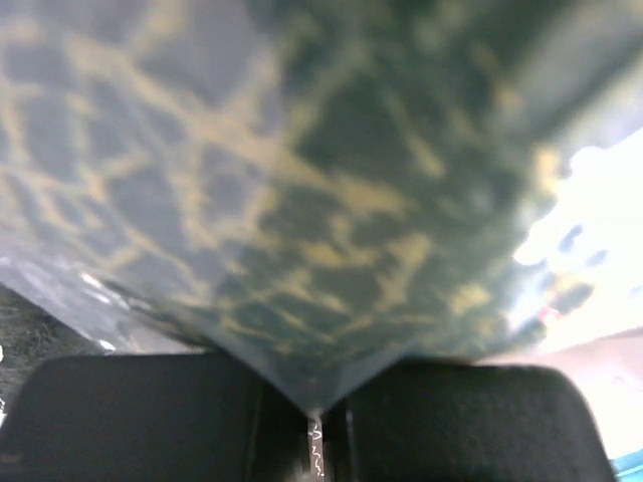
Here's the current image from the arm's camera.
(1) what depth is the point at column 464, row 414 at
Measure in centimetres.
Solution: 3.1 cm
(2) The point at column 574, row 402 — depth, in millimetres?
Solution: 32 mm
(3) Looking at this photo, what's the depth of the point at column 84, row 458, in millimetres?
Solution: 29 mm
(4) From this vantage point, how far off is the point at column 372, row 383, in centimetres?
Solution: 3.3 cm
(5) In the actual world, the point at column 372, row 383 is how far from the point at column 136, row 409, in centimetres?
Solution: 1.9 cm
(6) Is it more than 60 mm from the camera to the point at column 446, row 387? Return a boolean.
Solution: false
